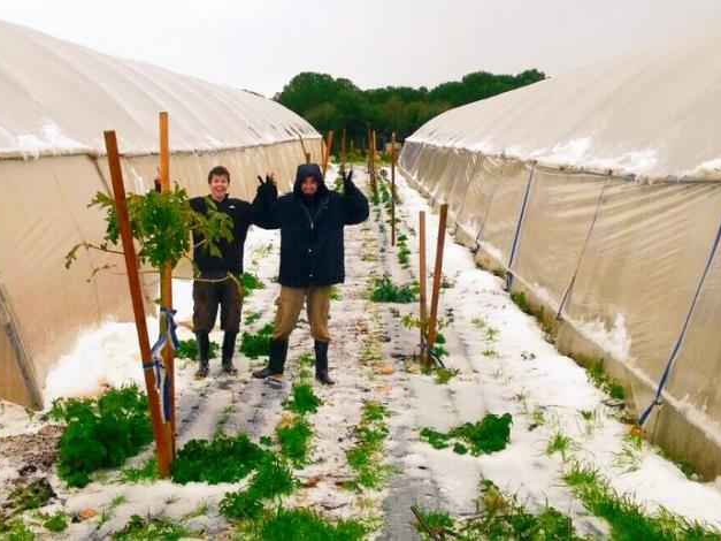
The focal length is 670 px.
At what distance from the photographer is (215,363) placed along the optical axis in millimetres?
6683

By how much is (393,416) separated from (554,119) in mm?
7186

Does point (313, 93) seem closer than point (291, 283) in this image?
No

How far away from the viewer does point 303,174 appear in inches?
227

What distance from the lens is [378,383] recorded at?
6302mm

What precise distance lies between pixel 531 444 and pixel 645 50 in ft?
28.3

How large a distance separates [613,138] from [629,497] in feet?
15.9

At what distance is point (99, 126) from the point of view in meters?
8.25

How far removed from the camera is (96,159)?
7450 mm

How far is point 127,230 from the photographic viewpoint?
154 inches

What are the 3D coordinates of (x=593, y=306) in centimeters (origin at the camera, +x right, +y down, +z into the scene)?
(239, 37, 686)

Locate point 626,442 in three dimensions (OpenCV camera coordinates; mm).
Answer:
(1990, 1288, 5033)

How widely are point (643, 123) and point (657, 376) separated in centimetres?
323

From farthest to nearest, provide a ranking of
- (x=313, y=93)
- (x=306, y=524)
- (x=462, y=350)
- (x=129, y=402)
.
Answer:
(x=313, y=93)
(x=462, y=350)
(x=129, y=402)
(x=306, y=524)

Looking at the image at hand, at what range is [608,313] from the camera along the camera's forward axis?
21.2ft

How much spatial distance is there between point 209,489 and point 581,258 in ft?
16.3

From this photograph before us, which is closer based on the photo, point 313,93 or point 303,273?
point 303,273

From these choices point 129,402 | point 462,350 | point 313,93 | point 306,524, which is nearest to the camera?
point 306,524

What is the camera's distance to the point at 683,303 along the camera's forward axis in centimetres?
523

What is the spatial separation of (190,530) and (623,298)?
4355 millimetres

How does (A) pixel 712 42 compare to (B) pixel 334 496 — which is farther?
(A) pixel 712 42

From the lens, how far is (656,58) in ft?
30.5

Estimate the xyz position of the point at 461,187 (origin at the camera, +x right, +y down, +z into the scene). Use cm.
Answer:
(235, -194, 1554)
